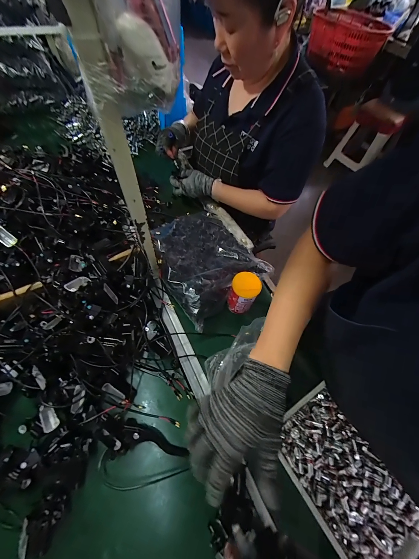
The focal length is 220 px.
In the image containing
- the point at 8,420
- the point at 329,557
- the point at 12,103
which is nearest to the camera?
the point at 329,557

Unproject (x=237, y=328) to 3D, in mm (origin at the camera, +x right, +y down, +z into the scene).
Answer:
(72, 125, 570)

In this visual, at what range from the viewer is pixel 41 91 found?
2.960ft

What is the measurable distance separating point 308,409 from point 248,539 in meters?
0.24

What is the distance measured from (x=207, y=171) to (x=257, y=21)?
1.102ft

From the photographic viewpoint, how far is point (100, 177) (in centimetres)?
68.0

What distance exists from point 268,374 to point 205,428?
9.7cm

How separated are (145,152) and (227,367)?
0.83 meters

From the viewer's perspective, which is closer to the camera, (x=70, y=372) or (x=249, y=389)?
(x=249, y=389)

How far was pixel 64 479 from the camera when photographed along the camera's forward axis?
1.291 ft

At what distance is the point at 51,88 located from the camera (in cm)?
90.5

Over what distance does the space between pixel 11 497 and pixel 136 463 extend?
212mm

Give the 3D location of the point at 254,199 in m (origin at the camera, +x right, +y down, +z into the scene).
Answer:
(0.132, -0.236, 0.662)

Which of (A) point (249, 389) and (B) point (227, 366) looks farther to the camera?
(B) point (227, 366)

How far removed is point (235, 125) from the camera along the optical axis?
0.60 metres

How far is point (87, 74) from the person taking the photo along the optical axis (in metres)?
0.24

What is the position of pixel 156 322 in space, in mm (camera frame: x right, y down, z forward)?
(-130, 107, 554)

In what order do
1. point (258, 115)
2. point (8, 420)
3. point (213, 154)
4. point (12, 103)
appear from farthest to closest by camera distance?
point (12, 103), point (213, 154), point (258, 115), point (8, 420)

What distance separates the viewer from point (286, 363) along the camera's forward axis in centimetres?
31.8

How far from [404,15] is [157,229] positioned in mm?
2298

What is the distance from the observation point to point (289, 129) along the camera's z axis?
0.55 meters

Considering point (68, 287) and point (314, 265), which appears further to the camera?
point (68, 287)

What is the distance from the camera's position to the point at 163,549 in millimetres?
465
